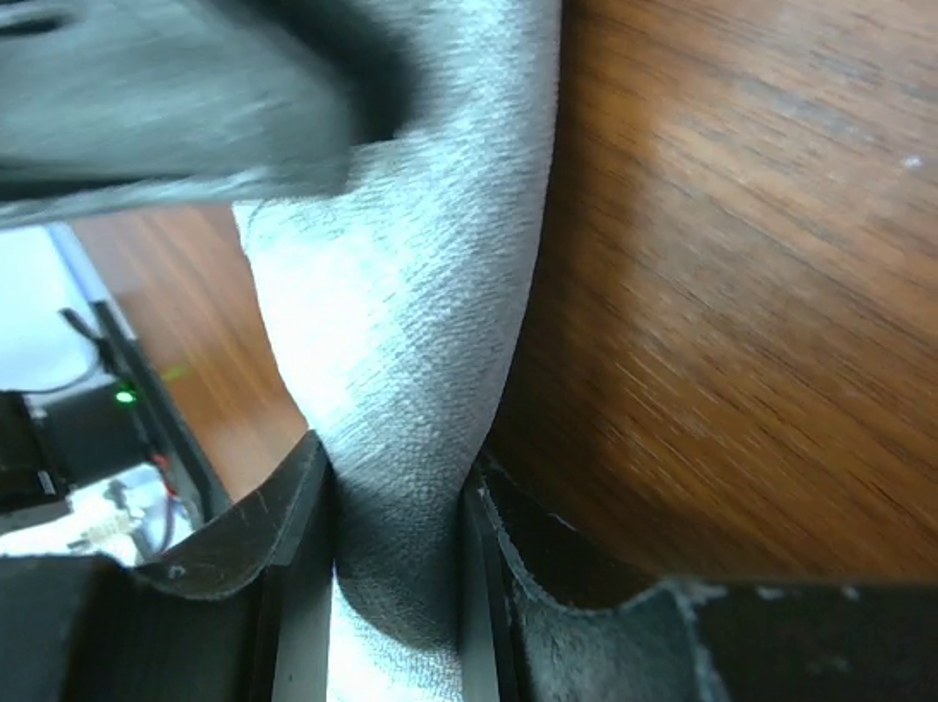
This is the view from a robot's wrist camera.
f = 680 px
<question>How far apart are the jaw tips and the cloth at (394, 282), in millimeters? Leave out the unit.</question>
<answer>57</answer>
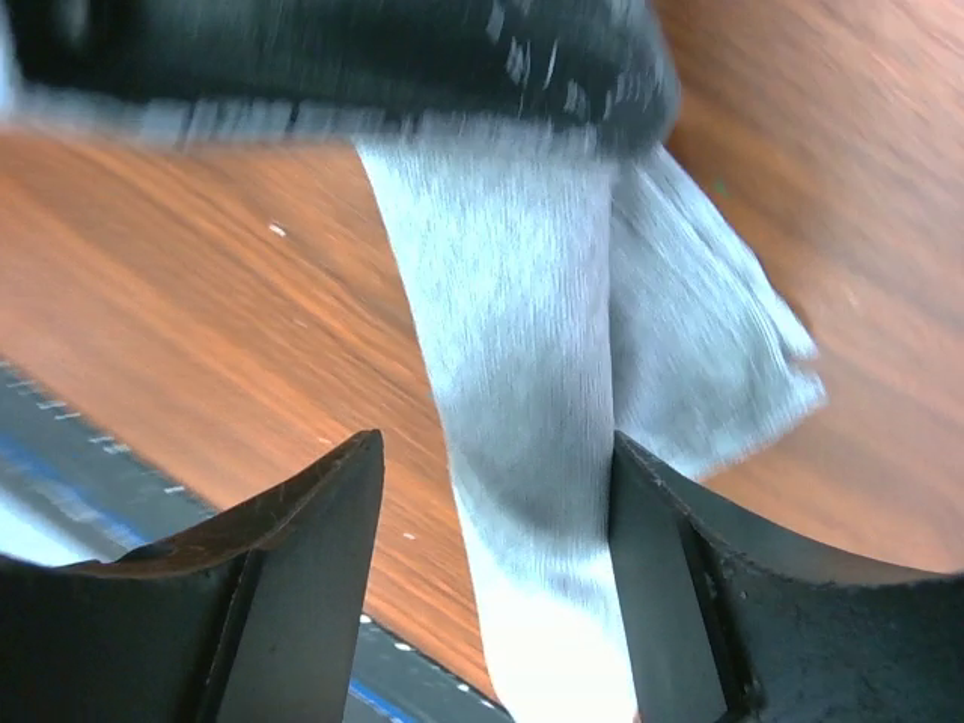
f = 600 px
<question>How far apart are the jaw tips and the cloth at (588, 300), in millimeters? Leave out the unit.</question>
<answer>49</answer>
